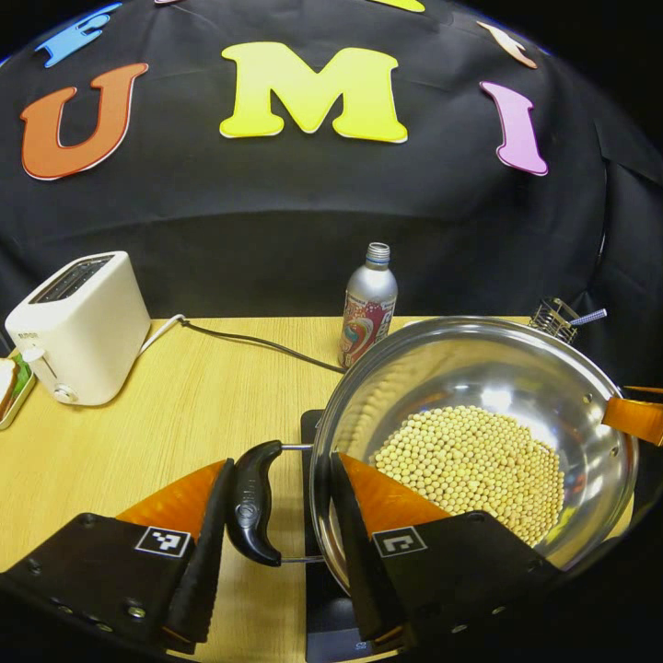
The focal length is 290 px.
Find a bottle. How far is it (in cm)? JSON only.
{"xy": [372, 288], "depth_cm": 30.1}
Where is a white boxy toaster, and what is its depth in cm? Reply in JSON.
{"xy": [77, 325], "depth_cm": 26.5}
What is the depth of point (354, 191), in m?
0.475
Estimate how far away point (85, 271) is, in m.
0.334
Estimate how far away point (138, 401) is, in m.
0.335
